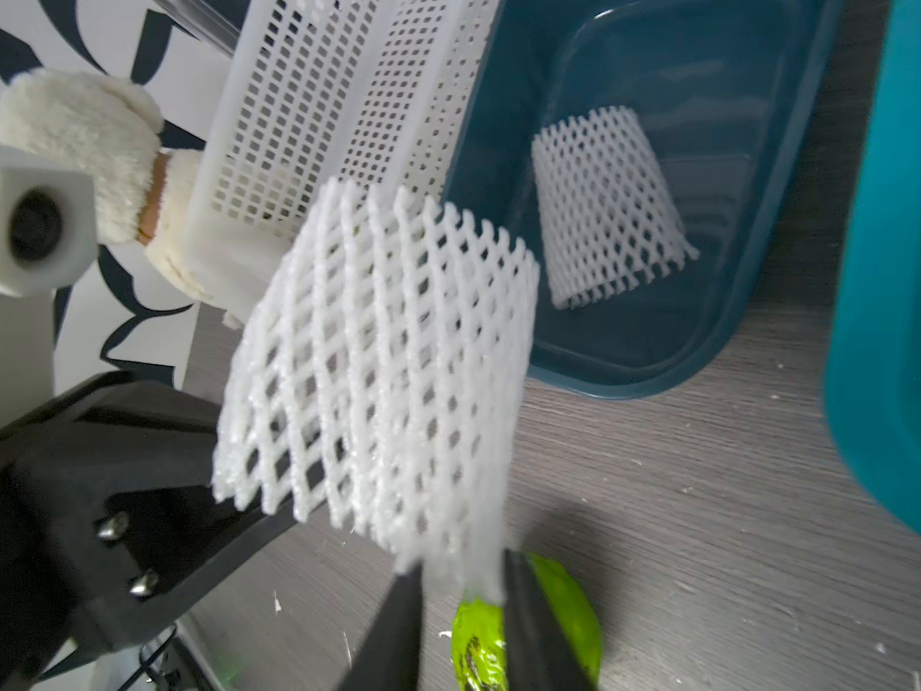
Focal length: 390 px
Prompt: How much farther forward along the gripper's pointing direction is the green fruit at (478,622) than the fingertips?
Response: Roughly 0.045 m ahead of the tips.

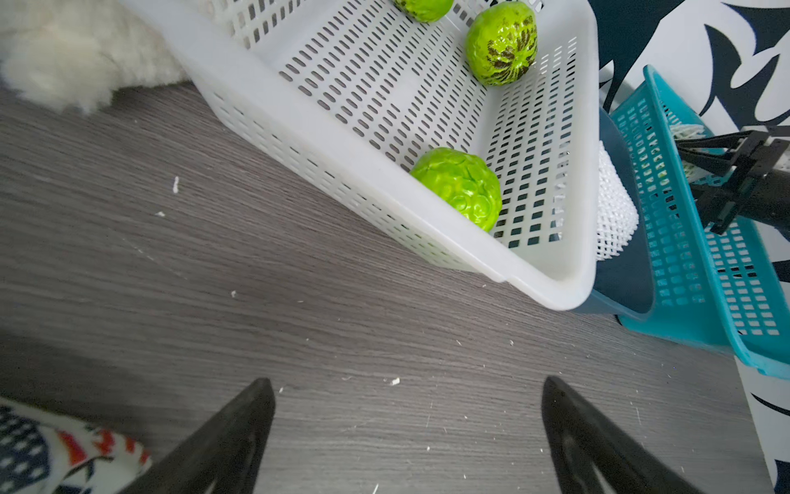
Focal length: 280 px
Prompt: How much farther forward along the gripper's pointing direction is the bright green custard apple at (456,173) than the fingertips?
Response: Roughly 0.113 m ahead of the tips.

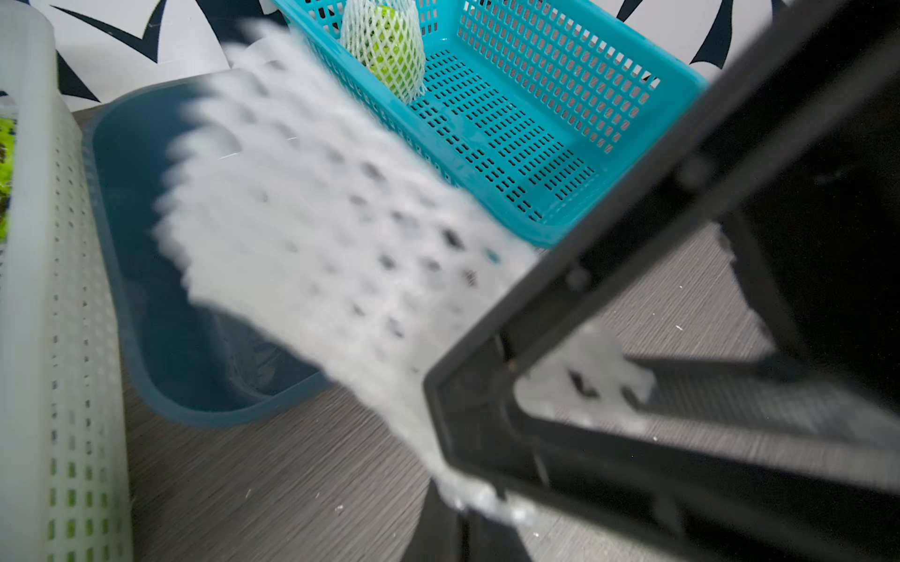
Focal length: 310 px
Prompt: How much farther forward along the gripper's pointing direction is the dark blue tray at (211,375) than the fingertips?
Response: Roughly 0.085 m ahead of the tips.

